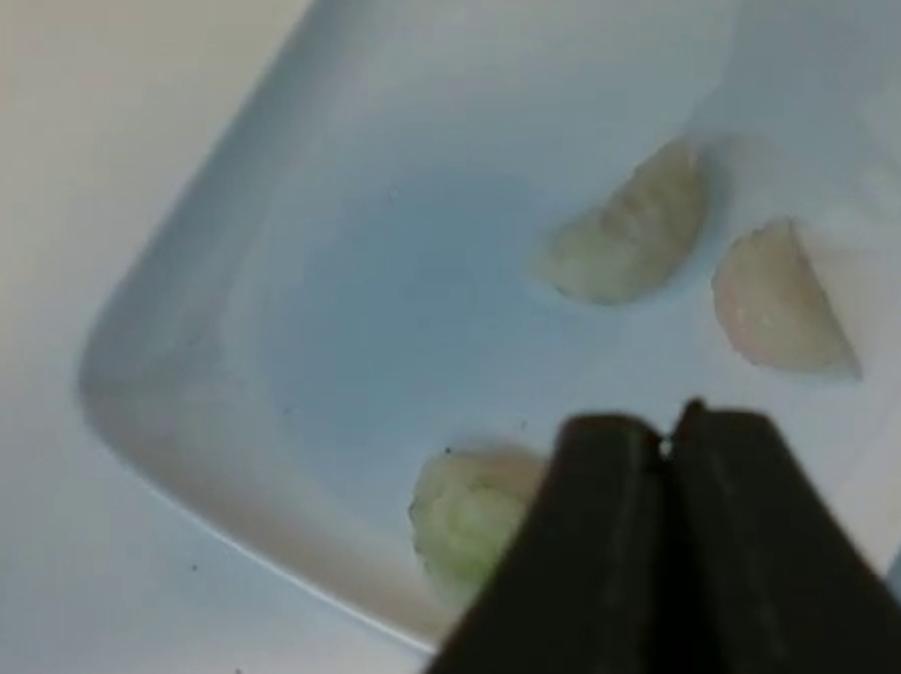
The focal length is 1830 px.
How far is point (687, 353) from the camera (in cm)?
48.4
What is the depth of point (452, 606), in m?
0.462
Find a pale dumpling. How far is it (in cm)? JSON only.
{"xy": [612, 256], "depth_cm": 49.1}
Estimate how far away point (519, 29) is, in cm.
55.7
